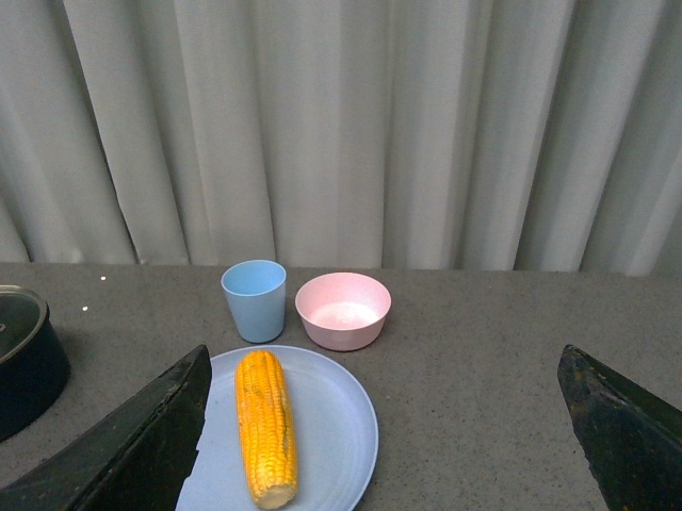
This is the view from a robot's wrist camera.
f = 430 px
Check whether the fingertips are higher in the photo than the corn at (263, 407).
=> Yes.
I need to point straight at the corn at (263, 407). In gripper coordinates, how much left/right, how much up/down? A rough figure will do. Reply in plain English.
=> The alignment correction needed for the corn at (263, 407) in gripper coordinates is 3 inches to the left and 9 inches down.
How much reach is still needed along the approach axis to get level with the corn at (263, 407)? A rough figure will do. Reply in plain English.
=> Along where the gripper points, the separation between its tips and the corn at (263, 407) is 8 inches.
